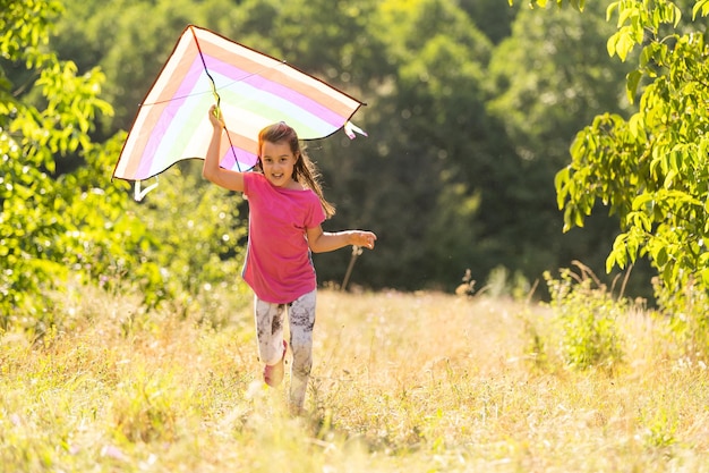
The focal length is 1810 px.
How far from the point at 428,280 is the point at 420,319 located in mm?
43104

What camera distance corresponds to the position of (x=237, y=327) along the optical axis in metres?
18.0

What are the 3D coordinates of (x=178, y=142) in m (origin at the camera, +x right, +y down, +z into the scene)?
(-1.01, -0.54, 10.46)

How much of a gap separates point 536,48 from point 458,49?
6087mm

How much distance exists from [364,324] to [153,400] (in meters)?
13.7

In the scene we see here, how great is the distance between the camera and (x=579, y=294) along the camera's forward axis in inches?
573

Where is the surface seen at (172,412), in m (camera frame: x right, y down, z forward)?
(-0.80, 0.77, 7.99)

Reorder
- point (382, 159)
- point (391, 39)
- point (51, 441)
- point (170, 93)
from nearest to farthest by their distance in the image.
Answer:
1. point (51, 441)
2. point (170, 93)
3. point (382, 159)
4. point (391, 39)

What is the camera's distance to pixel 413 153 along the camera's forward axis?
6505 centimetres

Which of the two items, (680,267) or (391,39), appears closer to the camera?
(680,267)

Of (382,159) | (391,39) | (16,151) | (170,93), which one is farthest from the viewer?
(391,39)

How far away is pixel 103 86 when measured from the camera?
6327 cm

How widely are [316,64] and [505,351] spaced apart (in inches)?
2089

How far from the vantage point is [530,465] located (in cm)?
721

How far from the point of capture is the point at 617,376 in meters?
13.0

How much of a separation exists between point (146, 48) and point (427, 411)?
5728cm

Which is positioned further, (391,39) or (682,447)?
(391,39)

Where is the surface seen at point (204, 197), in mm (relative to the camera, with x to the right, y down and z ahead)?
(-1932, -496, 23358)

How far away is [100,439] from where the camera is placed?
7469 millimetres

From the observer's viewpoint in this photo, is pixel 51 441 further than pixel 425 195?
No

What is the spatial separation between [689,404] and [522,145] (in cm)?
5807

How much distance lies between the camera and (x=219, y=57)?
32.8 ft

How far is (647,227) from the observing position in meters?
11.4
